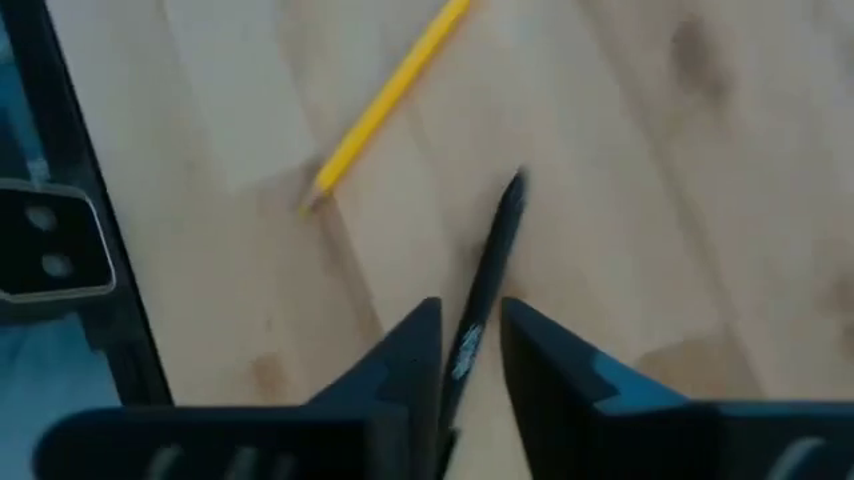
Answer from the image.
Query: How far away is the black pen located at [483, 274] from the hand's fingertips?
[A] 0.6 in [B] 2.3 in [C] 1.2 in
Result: B
